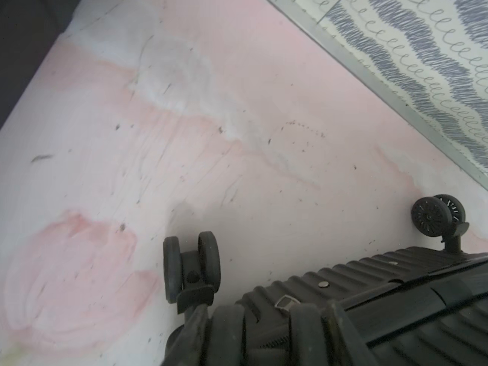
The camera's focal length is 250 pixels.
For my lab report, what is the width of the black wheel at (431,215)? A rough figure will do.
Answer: About 2 inches across.
